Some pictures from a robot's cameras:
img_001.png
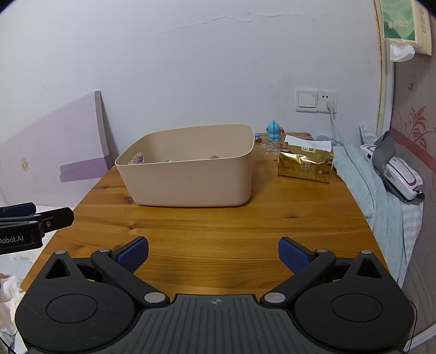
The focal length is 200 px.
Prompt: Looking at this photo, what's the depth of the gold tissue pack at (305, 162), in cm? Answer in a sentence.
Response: The picture puts the gold tissue pack at (305, 162) at a depth of 43.4 cm.

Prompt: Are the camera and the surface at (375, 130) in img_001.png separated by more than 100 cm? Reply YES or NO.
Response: NO

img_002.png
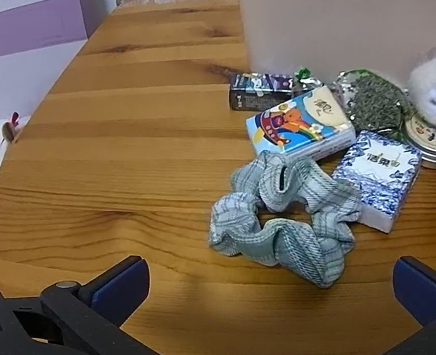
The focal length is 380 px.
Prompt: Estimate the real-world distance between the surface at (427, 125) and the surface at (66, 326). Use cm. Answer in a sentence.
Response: From the surface at (427, 125) to the surface at (66, 326) it is 26.4 cm.

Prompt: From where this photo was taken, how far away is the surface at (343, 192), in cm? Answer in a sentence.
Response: The surface at (343, 192) appears at a camera distance of 19.0 cm.

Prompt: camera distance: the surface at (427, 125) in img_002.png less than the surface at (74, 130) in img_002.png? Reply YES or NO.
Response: YES

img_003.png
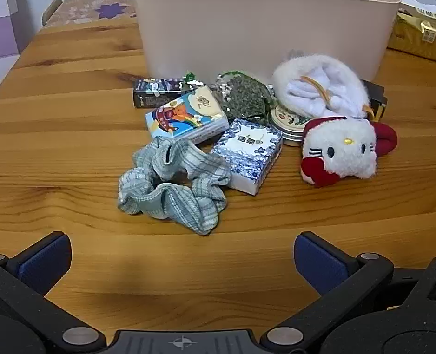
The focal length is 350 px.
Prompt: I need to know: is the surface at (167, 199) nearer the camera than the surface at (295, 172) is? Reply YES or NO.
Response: YES

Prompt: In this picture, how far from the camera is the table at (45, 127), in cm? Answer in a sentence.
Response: The z-distance from the camera to the table at (45, 127) is 33.4 cm.

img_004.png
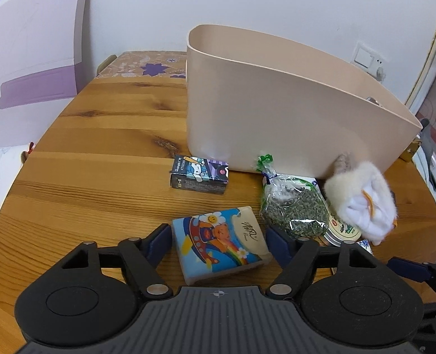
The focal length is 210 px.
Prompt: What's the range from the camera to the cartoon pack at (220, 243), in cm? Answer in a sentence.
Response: The camera's distance to the cartoon pack at (220, 243) comes out to 13.5 cm.

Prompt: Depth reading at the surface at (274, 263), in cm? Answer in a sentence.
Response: From the viewpoint of this photo, the surface at (274, 263) is 15.8 cm away.

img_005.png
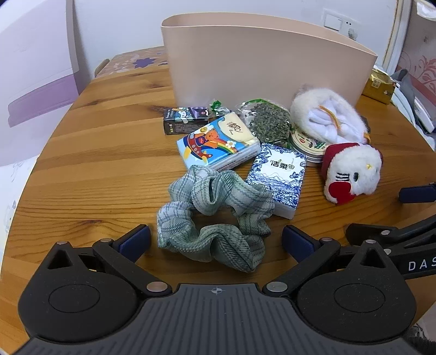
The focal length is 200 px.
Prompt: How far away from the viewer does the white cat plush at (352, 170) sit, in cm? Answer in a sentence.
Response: The white cat plush at (352, 170) appears at a camera distance of 14.8 cm.

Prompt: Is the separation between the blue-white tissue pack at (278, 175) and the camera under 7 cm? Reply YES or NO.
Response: NO

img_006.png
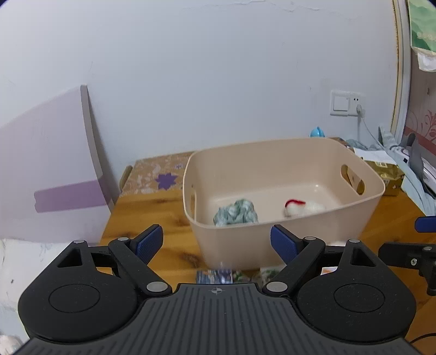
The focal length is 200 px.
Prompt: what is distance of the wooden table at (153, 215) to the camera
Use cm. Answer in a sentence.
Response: Relative to the camera, the wooden table at (153, 215) sits at a depth of 41.1 cm.

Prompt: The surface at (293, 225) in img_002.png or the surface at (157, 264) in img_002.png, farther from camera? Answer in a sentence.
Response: In terms of distance to the camera, between the surface at (293, 225) in img_002.png and the surface at (157, 264) in img_002.png the larger belongs to the surface at (157, 264) in img_002.png.

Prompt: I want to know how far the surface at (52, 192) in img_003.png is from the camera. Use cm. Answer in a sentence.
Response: The z-distance from the camera to the surface at (52, 192) in img_003.png is 27.7 cm.

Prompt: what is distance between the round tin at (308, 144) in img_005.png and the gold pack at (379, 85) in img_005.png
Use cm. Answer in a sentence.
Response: The Euclidean distance from the round tin at (308, 144) in img_005.png to the gold pack at (379, 85) in img_005.png measures 33.3 cm.

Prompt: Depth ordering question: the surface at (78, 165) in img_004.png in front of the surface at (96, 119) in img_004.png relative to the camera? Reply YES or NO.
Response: YES

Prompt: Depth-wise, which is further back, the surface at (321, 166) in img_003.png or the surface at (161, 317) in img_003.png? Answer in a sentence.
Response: Between the surface at (321, 166) in img_003.png and the surface at (161, 317) in img_003.png, the one lying at greater depth is the surface at (321, 166) in img_003.png.

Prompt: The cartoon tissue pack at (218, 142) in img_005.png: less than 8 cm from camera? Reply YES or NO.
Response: NO

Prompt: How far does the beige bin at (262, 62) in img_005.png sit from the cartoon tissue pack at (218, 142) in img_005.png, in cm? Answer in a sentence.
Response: Going straight from the cartoon tissue pack at (218, 142) in img_005.png to the beige bin at (262, 62) in img_005.png covers 9.9 cm.

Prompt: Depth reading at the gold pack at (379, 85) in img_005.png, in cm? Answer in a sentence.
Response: Along the camera's viewing axis, the gold pack at (379, 85) in img_005.png is 30.4 cm out.

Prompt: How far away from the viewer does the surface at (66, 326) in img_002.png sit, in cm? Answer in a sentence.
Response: Looking through the camera, the surface at (66, 326) in img_002.png is about 7.9 cm away.

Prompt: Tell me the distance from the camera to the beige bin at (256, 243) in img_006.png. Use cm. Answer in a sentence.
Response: The camera's distance to the beige bin at (256, 243) in img_006.png comes out to 22.8 cm.

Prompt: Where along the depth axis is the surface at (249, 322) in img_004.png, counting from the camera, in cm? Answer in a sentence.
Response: The distance from the camera to the surface at (249, 322) in img_004.png is 4.6 cm.

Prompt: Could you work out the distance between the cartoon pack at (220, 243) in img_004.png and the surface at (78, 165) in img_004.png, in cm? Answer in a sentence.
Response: Measured in 3D, the distance from the cartoon pack at (220, 243) in img_004.png to the surface at (78, 165) in img_004.png is 17.6 cm.

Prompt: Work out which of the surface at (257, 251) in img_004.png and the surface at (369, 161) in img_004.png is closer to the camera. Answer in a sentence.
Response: The surface at (257, 251) in img_004.png and the surface at (369, 161) in img_004.png differ in depth, and the closer of them is the surface at (257, 251) in img_004.png.

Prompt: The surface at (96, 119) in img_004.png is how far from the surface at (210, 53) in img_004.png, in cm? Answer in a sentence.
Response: The 3D distance between the surface at (210, 53) in img_004.png and the surface at (96, 119) in img_004.png comes to 19.2 cm.

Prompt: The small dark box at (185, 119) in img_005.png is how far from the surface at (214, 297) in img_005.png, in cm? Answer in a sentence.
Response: The actual distance between the surface at (214, 297) in img_005.png and the small dark box at (185, 119) in img_005.png is close to 19.0 cm.

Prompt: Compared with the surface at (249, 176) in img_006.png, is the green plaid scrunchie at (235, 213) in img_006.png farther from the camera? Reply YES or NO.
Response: NO

